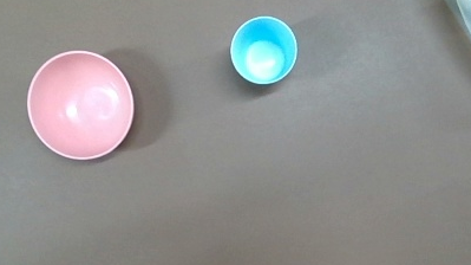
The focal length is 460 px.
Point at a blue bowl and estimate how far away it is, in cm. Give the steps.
Location: (262, 46)
Endpoints: (263, 17), (263, 84)
Size in the image = 84 - 17 = 67 px
Real size ≈ 8.3 cm
Depth = focal length · real size / size in the image = 460 · 8.3 / 67 = 57.0 cm
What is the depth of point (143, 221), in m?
0.633
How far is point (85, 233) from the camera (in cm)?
63.9
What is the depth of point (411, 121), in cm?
60.5
